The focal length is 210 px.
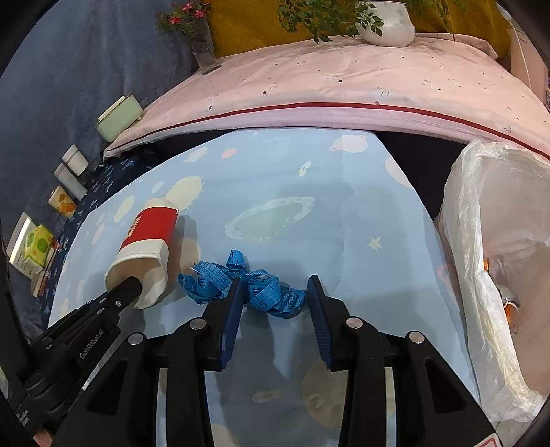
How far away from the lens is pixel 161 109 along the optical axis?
516mm

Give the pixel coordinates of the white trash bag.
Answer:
(488, 240)

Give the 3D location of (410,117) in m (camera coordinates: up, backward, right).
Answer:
(0.111, -0.156, 0.131)

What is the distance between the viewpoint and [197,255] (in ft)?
0.55

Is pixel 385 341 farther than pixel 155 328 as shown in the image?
No

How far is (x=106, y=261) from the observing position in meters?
0.22

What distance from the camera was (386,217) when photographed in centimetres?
13.2

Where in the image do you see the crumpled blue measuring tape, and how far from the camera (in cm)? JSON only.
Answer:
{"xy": [251, 284], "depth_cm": 11.8}

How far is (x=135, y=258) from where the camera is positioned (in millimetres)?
123

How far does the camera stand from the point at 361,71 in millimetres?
220

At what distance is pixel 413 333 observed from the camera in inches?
2.54

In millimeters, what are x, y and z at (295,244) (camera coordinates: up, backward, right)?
(-9, -145, 13)

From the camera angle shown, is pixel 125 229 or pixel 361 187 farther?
pixel 125 229

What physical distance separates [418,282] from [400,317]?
23mm

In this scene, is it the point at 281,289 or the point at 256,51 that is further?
the point at 256,51

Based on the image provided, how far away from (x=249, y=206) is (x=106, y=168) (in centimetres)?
88.5

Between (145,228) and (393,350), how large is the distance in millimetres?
176

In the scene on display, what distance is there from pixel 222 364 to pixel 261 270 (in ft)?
0.24

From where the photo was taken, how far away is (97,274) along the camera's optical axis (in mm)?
213
